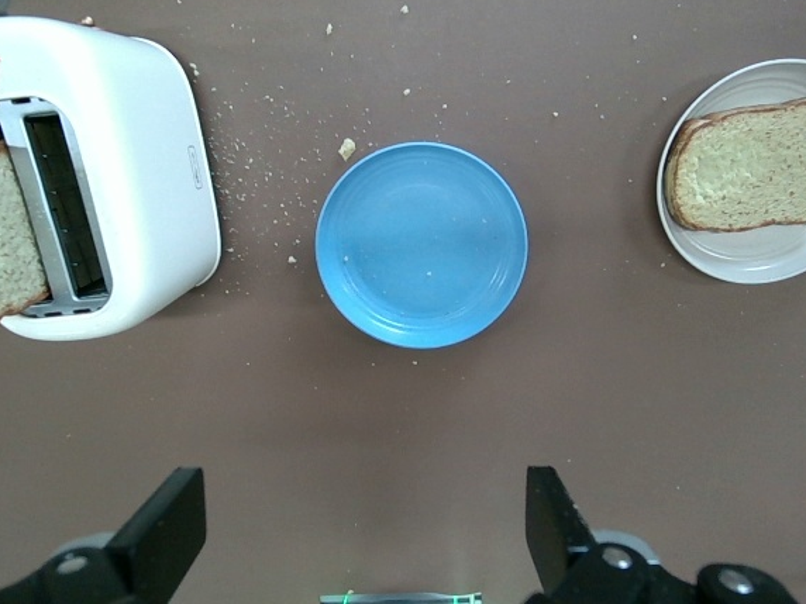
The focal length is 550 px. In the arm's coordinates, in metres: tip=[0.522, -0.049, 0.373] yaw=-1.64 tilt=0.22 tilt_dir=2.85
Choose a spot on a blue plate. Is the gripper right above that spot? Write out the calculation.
Blue plate: pixel (420, 237)
Spot straight below the gripper: (410, 220)
Offset right in the image ≈ 0.010 m
Offset up in the image ≈ -0.017 m
Image right, in the arm's axes = (cos(yaw), sin(yaw)) = (cos(-1.64), sin(-1.64)) = (-0.069, -0.998)
Image up, in the arm's axes = (-sin(yaw), cos(yaw)) = (0.998, -0.069)
Move = offset right × image right + offset up × image up = 0.010 × (-0.069, -0.998) + (-0.017) × (0.998, -0.069) = (-0.018, -0.009) m
Target = tip + move = (0.522, -0.049) + (-0.018, -0.009) = (0.504, -0.058) m
Length of the move = √((-0.018)² + (-0.009)²) = 0.02012 m
Lined up (within 0.02 m)? 0.02012 ≥ 0.02, so no
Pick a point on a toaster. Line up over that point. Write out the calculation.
Toaster: pixel (92, 110)
Spot straight below the gripper: (410, 220)
Offset right in the image ≈ -0.202 m
Offset up in the image ≈ 0.106 m
Image right, in the arm's axes = (cos(yaw), sin(yaw)) = (cos(-1.64), sin(-1.64)) = (-0.069, -0.998)
Image up, in the arm's axes = (-sin(yaw), cos(yaw)) = (0.998, -0.069)
Move = offset right × image right + offset up × image up = -0.202 × (-0.069, -0.998) + 0.106 × (0.998, -0.069) = (0.120, 0.194) m
Target = tip + move = (0.522, -0.049) + (0.120, 0.194) = (0.642, 0.145) m
Length of the move = √(0.120² + 0.194²) = 0.228 m
Lined up before moving (within 0.02 m)? 0.228 ≥ 0.02, so no
